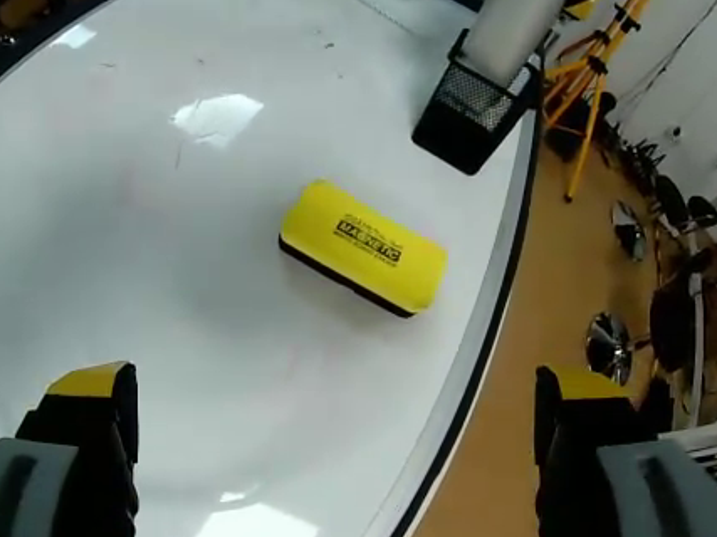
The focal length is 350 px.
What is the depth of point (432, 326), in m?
0.237
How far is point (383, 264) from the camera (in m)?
0.223
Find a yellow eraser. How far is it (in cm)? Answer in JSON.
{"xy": [333, 234], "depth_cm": 22.6}
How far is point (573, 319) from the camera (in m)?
1.179
